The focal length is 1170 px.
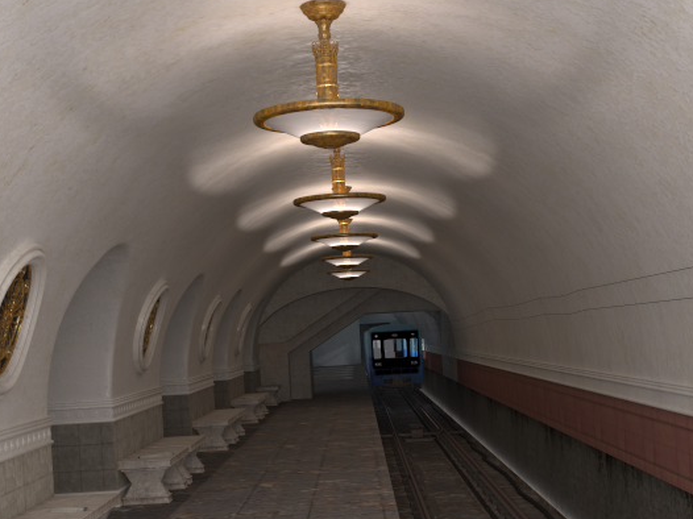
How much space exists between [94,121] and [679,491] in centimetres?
610

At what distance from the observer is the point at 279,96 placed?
34.6 ft

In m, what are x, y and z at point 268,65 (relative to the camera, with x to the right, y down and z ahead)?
(-0.61, -1.52, 9.32)

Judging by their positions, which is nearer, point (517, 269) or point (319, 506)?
point (319, 506)

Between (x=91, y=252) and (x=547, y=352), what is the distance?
8064 mm

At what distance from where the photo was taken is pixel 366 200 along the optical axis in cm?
1247

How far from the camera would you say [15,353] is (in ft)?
30.5

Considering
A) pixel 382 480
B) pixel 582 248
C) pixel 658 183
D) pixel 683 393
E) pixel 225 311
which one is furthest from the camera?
pixel 225 311

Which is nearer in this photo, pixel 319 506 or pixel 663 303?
pixel 663 303

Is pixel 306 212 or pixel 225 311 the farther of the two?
pixel 225 311

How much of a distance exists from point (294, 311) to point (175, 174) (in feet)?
69.9

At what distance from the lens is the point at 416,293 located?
31850mm

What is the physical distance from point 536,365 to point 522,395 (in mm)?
2043

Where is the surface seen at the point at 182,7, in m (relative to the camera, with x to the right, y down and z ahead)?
(-0.99, -1.53, 7.27)

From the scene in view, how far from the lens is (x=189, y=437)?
16.1 m

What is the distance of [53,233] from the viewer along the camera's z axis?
30.9 feet

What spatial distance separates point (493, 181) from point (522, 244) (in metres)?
2.16

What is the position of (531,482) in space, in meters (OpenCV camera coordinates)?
(3.19, 3.84, 19.83)

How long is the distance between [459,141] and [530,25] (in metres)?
4.63

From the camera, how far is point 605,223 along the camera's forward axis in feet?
35.1

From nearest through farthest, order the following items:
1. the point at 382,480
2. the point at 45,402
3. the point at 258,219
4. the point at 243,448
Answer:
the point at 45,402 < the point at 382,480 < the point at 258,219 < the point at 243,448

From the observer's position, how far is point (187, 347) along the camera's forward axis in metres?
19.3

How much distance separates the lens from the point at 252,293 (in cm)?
2630
